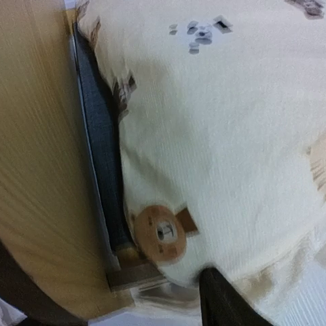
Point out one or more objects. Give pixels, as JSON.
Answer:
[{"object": "headboard", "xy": [13, 136]}]

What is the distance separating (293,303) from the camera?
16.1 cm

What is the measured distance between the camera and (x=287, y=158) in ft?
0.308

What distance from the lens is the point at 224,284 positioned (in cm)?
7.6

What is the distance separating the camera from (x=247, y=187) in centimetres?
9.0

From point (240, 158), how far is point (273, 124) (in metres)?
0.024

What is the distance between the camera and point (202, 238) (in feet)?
0.288

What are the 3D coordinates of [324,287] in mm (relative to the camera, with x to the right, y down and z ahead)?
(162, 123, 168)

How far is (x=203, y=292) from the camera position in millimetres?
84

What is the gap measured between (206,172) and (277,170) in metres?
0.032

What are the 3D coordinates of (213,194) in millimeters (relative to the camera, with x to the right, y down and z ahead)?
(20, 12, 90)

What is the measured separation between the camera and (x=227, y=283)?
0.250ft

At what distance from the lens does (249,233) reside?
89mm

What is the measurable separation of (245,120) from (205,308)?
0.269 ft

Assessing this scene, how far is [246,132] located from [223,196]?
0.095ft
